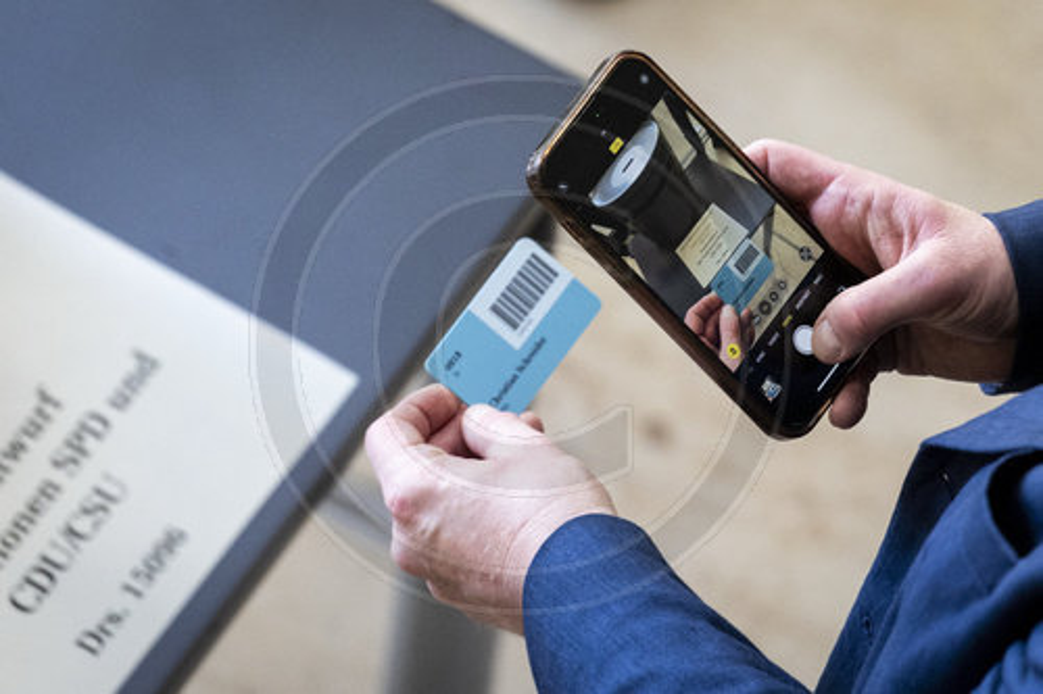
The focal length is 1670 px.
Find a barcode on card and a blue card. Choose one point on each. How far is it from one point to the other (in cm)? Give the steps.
Barcode on card: pixel (520, 292), depth ≈ 71.0 cm
Blue card: pixel (514, 330), depth ≈ 70.7 cm
Difference across the image ≈ 1.6 cm
Depth difference = 71.0 − 70.7 = 0.3 cm
Distance = √(difference across the image² + depth difference²) = √(1.6² + 0.3²) = 1.6 cm
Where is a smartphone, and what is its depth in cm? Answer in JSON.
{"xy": [695, 240], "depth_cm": 71.8}
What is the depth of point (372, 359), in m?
0.72
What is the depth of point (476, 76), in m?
0.76
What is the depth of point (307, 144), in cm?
74.5
